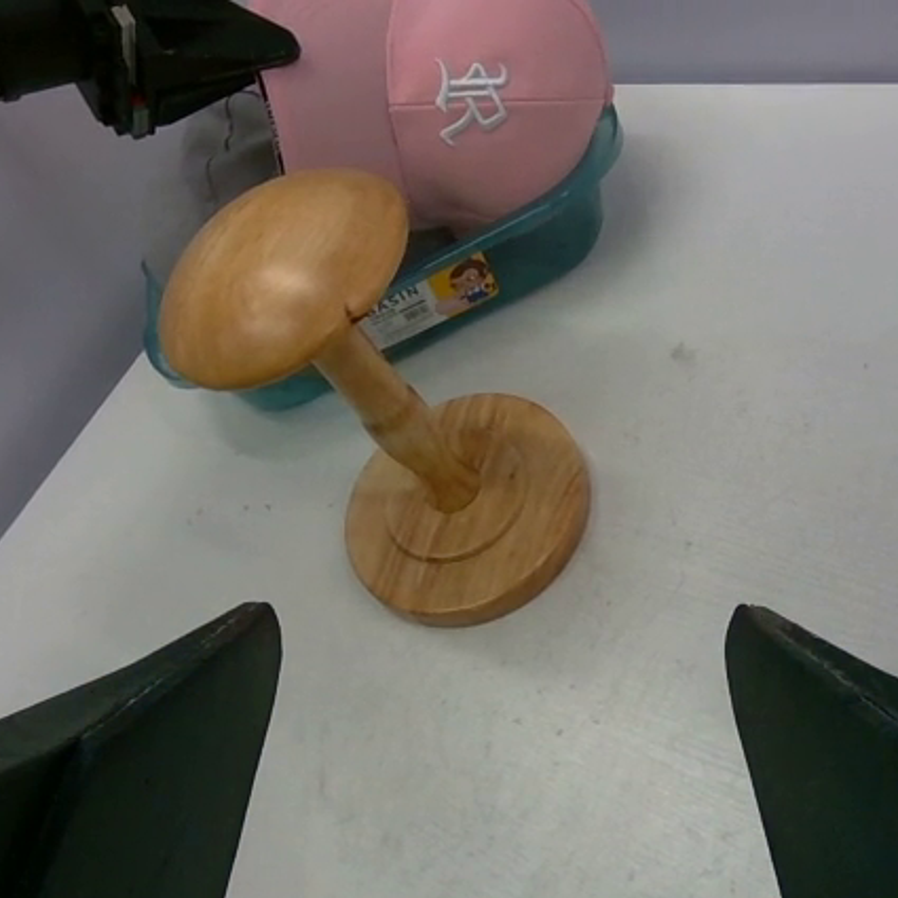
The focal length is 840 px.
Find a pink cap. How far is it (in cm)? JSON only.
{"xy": [461, 100], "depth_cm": 47.3}
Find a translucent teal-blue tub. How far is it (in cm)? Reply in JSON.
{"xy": [449, 286], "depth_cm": 54.7}
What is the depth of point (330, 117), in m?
0.46
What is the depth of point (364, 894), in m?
0.42
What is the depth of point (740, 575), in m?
0.43
